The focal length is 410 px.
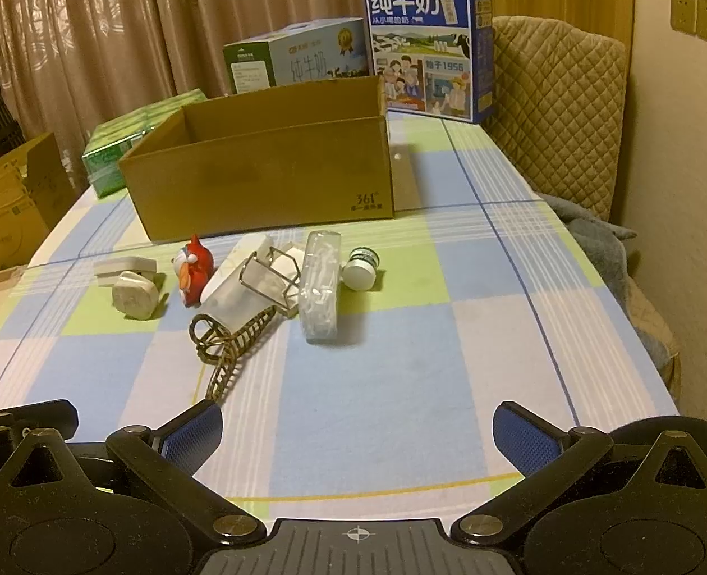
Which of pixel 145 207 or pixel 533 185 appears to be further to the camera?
pixel 533 185

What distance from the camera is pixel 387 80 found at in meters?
0.765

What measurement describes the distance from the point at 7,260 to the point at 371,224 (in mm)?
1406

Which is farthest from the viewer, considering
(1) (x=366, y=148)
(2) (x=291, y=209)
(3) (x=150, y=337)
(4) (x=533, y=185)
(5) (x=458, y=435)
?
(4) (x=533, y=185)

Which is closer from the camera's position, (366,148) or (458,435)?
(458,435)

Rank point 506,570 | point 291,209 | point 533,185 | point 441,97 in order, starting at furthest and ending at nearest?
point 533,185, point 441,97, point 291,209, point 506,570

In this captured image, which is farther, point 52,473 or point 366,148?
point 366,148

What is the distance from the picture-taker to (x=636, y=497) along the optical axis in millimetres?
53

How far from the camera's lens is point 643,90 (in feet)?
2.407

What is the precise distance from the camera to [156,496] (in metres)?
0.062

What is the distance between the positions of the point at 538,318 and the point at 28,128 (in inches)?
89.53

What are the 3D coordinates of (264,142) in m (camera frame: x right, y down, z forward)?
(-0.097, -0.159, 0.432)

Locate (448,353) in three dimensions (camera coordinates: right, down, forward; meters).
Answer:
(0.076, 0.053, 0.329)

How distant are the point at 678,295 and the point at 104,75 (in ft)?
7.076

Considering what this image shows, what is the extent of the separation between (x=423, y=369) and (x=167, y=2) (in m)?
1.623

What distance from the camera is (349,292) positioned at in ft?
1.325

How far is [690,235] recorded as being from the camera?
0.679 meters

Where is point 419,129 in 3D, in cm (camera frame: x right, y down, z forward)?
(11.8, -28.5, 71.6)

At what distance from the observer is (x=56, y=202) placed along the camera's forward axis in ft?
3.806

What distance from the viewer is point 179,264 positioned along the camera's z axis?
1.372 feet

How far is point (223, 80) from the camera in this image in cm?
148.3

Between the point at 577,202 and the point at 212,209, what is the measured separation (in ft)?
2.712

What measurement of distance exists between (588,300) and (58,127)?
2.128 meters
